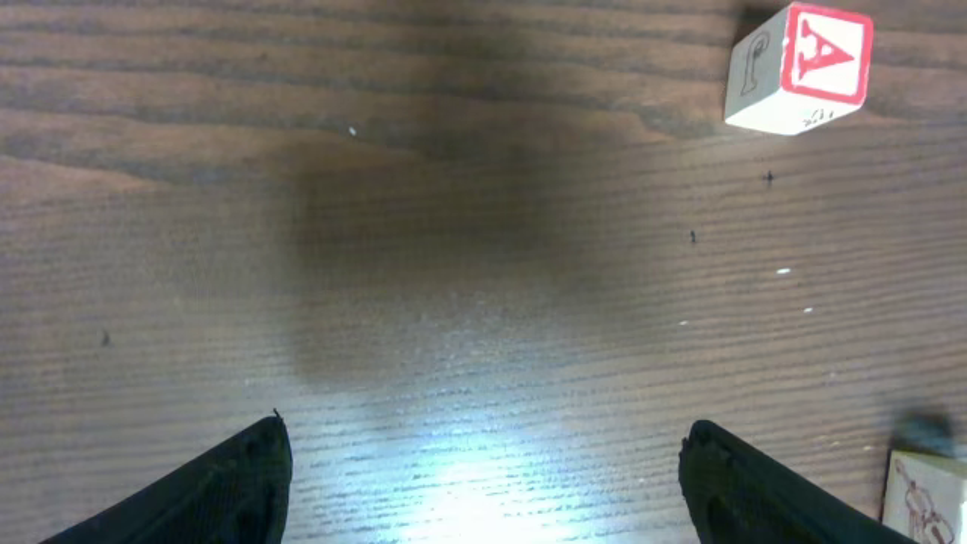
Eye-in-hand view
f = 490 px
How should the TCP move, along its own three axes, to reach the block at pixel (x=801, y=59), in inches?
right: 3.9 inches, up: 2.6 inches, forward: 3.8 inches
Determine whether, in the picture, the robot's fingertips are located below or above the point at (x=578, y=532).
above
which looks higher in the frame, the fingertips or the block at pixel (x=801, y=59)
the block at pixel (x=801, y=59)
